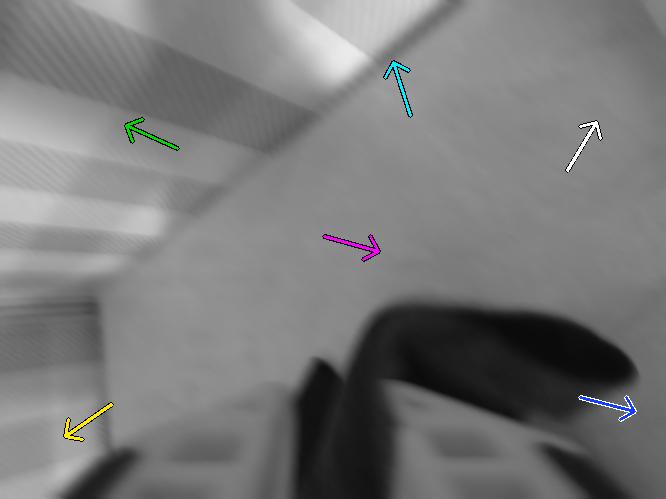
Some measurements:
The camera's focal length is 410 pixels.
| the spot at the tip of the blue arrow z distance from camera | 24.3 cm |
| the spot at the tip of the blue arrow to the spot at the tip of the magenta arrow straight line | 21.3 cm |
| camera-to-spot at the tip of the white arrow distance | 26.4 cm |
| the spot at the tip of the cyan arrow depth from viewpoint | 37.5 cm |
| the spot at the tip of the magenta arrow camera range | 37.4 cm |
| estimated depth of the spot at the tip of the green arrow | 40.0 cm |
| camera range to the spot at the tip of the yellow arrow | 75.7 cm |
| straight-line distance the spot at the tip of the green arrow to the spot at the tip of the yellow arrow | 66.0 cm |
